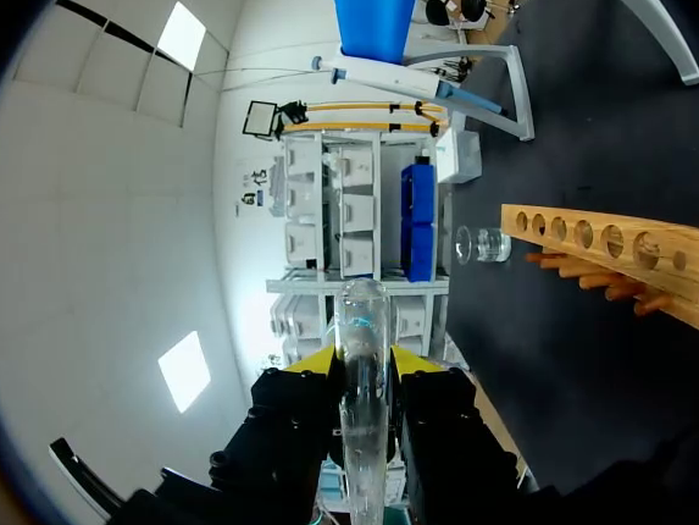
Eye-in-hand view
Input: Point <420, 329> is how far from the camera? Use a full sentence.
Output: From the lens, point <420, 329> is about 1.98 m away.
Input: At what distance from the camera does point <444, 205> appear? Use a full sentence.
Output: The z-distance from the camera to point <444, 205> is 2.02 m.
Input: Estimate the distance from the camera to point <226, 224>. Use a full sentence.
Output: The image puts point <226, 224> at a depth of 2.48 m.
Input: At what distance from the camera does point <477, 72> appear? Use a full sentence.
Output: In this image, the depth of point <477, 72> is roughly 0.39 m.
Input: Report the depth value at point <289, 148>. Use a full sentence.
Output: From the lens, point <289, 148> is about 1.74 m away.
